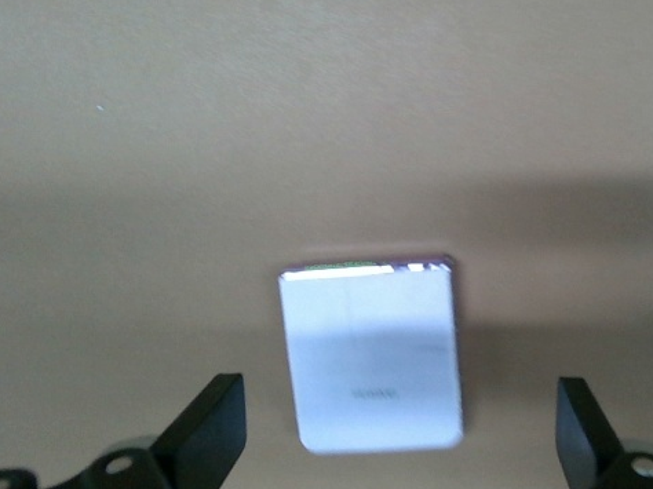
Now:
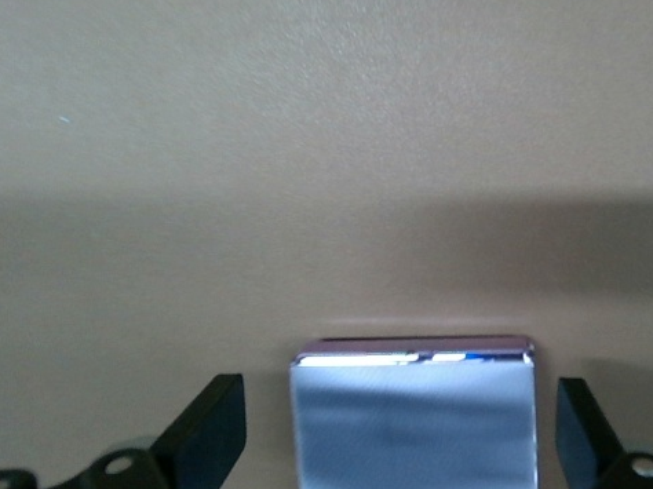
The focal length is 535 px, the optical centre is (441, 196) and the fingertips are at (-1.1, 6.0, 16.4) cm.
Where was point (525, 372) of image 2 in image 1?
[444, 277]
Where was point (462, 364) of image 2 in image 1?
[401, 274]
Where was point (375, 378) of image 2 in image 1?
[342, 288]
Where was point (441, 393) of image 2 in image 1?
[388, 295]
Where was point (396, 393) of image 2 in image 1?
[358, 301]
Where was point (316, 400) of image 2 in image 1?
[300, 308]
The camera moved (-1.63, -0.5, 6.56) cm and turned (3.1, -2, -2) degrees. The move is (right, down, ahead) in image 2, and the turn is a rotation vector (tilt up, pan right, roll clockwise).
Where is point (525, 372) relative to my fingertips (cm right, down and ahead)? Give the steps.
In image 1: (444, 277)
Lens distortion: small
With the camera's turn undone = (444, 277) rotated by (-3.1, 2, 2) degrees = (459, 307)
Shift in x = 459 − 525 = -66 px
Pixels from centre = 459 − 441 = 18 px
Depth = (focal length × move right − pixels from centre × move ahead) / shift = (535 × (-1.63) − 18 × 6.56) / (-66) = (-872.05 − 118.08) / (-66) = -990.13 / (-66) = 15.0 cm
Right of the camera = (x − centre x) × depth / focal length = (525 − 441) × 15.0 / 535 = 2.4 cm
Down from the camera = (y − centre y) × depth / focal length = (372 − 196) × 15.0 / 535 = 4.9 cm
Offset = (right, down, depth) − fingertips = (2.4, 4.9, 15.0) − (-1.1, 6.0, 16.4) = (3.5, -1.1, -1.4) cm
Would closing now pinch that exact spot? maybe
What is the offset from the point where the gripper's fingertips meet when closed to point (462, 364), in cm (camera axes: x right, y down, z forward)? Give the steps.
In image 1: (401, 274)
Lens distortion: small
With the camera's turn undone = (401, 274) rotated by (-3.1, 2, 2) degrees = (416, 302)
Shift in y = 302 − 364 = -62 px
Pixels from centre = 302 − 196 = 106 px
Depth = (focal length × move down − pixels from centre × move ahead) / shift = (535 × (-0.5) − 106 × 6.56) / (-62) = (-267.5 − 695.36) / (-62) = -962.86 / (-62) = 15.5 cm
Right of the camera = (x − centre x) × depth / focal length = (462 − 441) × 15.5 / 535 = 0.6 cm
Down from the camera = (y − centre y) × depth / focal length = (364 − 196) × 15.5 / 535 = 4.9 cm
Offset = (right, down, depth) − fingertips = (0.6, 4.9, 15.5) − (-1.1, 6.0, 16.4) = (1.7, -1.1, -0.9) cm
Would closing now pinch that exact spot? maybe
